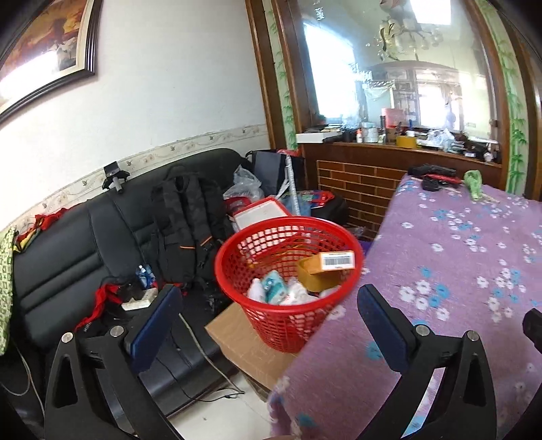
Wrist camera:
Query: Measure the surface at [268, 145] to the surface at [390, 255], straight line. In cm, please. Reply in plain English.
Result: ~157.8 centimeters
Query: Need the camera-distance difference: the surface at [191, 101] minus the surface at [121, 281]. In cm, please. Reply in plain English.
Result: By about 41.5 centimeters.
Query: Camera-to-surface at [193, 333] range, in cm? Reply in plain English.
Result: Estimated at 58.0 centimeters.
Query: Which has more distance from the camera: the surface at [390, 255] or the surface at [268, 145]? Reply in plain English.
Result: The more distant is the surface at [268, 145].
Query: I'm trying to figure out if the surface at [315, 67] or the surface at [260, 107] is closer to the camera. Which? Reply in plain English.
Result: It looks like the surface at [315, 67] is nearer.
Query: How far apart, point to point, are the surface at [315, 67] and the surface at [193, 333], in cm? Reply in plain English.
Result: About 161.6 centimeters.
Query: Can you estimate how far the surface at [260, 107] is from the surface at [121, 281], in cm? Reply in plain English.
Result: approx 158.9 centimeters
